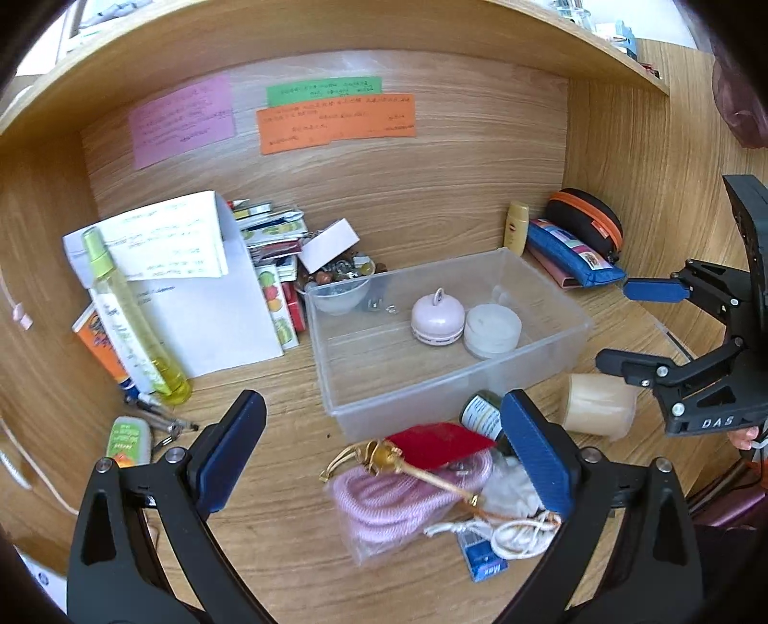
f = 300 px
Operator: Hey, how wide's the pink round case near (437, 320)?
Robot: It's about 6.0 cm across.
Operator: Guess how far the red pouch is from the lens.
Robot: 18.3 cm or so.
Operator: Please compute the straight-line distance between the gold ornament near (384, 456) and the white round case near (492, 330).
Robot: It comes to 18.9 cm.
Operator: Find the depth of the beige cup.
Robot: It's about 19.1 cm away.
